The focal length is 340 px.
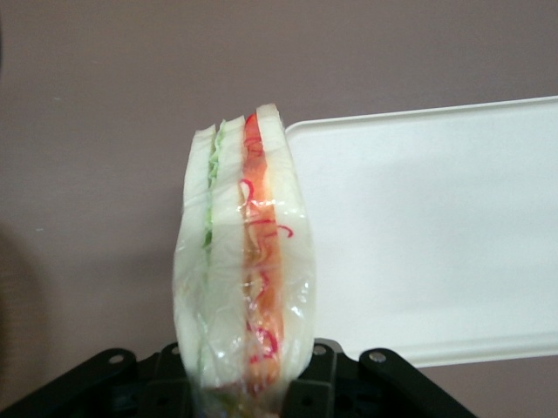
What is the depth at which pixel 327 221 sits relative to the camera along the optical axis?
0.352 meters

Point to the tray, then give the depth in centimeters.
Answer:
(418, 226), 35.2 centimeters

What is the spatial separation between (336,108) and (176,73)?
17.1 cm

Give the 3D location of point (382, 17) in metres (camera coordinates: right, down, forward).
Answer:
(0.104, -0.202, 0.346)

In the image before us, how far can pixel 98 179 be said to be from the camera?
14.07 inches

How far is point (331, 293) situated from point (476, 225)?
167 millimetres

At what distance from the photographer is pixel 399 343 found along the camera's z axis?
0.357m

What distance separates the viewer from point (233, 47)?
35.0 centimetres

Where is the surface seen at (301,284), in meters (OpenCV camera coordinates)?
(0.007, 0.026, 0.124)

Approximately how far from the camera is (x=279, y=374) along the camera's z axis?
0.347 feet

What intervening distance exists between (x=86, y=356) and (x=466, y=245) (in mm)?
423

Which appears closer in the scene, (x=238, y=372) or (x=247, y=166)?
(x=238, y=372)

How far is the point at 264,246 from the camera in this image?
0.422 feet

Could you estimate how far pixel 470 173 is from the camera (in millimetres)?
349

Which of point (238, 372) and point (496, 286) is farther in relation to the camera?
point (496, 286)

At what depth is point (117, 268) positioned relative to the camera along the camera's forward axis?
36.1 centimetres

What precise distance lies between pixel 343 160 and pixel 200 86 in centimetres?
16.8
